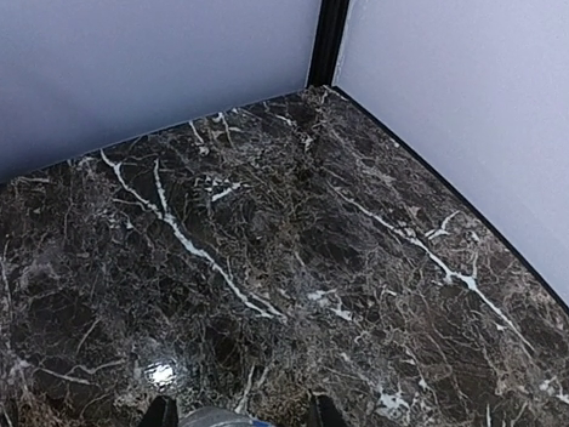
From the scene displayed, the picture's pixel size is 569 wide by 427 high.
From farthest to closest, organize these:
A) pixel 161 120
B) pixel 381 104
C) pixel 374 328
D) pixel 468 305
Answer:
pixel 381 104 > pixel 161 120 > pixel 468 305 > pixel 374 328

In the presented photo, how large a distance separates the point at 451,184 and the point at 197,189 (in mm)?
331

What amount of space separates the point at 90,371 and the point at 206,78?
15.90 inches

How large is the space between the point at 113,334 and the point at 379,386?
0.728ft

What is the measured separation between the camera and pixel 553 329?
37.5 centimetres

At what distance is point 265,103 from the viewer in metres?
0.56

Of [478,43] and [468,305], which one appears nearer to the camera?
[468,305]

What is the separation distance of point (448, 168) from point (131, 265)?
0.41 m

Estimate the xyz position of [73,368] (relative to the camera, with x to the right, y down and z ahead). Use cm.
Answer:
(-16.4, 12.4, 28.4)

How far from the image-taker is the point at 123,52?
0.43 metres

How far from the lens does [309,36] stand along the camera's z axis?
1.957 ft

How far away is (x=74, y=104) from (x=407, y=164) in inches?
16.42

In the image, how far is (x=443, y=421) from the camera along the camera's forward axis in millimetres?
301

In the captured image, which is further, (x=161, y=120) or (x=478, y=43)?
(x=161, y=120)

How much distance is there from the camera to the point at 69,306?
12.52 inches

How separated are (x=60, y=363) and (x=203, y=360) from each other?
0.12 meters

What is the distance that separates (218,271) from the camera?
36.9 cm

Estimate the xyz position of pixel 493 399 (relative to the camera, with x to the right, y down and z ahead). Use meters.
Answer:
(0.191, 0.166, 0.318)

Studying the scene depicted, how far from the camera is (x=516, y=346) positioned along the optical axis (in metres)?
0.36

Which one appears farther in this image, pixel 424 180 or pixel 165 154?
pixel 424 180

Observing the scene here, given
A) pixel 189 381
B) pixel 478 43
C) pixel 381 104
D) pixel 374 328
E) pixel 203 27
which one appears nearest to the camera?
pixel 189 381

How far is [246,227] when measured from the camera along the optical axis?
0.41 meters

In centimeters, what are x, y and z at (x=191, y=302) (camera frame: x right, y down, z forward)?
(-7.9, 7.7, 34.3)
